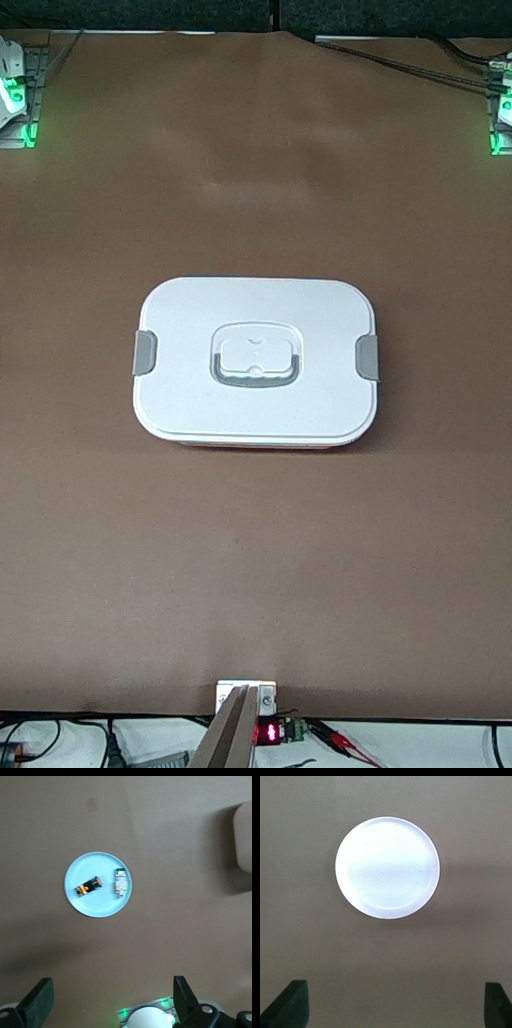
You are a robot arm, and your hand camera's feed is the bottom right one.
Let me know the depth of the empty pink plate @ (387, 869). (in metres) I'd say 0.551 m.
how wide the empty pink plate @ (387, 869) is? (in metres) I'd estimate 0.186 m.
